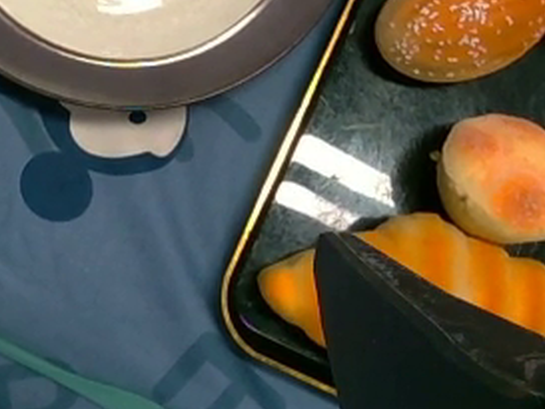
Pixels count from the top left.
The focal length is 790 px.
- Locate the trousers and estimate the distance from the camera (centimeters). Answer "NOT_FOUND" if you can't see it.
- NOT_FOUND
- Check: the small round golden bun nearer than 80cm to camera? Answer "NOT_FOUND" if you can't see it.
- yes
- How far into the scene is point (406, 172), counting from the camera? No need to be exact.
- Looking through the camera, point (406, 172) is about 41cm away.
- How far into the scene is point (500, 10), counting from the camera? No need to be exact.
- Along the camera's viewing axis, point (500, 10) is 37cm out.
- Can you see the black gold-rimmed tray?
- yes
